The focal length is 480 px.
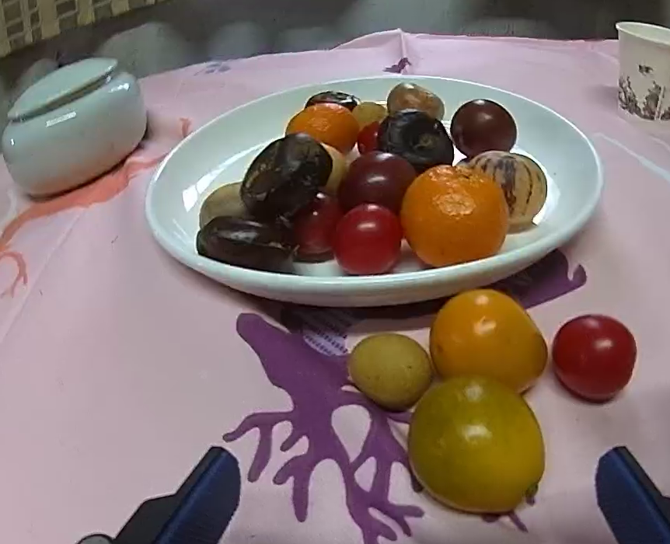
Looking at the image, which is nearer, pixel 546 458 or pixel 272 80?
pixel 546 458

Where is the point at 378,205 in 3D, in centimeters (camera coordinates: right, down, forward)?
(1.9, -3.0, 21.2)

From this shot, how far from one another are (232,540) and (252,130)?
0.899ft

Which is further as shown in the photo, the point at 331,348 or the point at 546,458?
the point at 331,348

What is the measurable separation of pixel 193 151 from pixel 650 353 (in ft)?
0.936

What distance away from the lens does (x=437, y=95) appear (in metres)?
0.341

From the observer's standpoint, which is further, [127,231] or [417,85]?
[417,85]

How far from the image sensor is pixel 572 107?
1.172ft

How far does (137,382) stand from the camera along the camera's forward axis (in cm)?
18.7

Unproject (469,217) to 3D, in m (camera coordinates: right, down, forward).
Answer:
(0.053, -0.022, 0.185)

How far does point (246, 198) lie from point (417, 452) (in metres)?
0.131

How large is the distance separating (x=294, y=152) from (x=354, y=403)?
0.347ft

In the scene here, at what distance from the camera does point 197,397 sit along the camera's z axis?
17.9cm

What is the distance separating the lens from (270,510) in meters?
0.140

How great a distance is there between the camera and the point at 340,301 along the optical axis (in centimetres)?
17.9

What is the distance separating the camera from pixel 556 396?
0.157 meters

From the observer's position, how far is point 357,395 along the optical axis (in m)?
0.159

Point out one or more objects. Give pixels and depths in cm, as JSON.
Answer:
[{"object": "red tomato", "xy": [594, 357], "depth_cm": 14.5}, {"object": "pale striped fruit", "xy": [514, 184], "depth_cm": 20.6}]
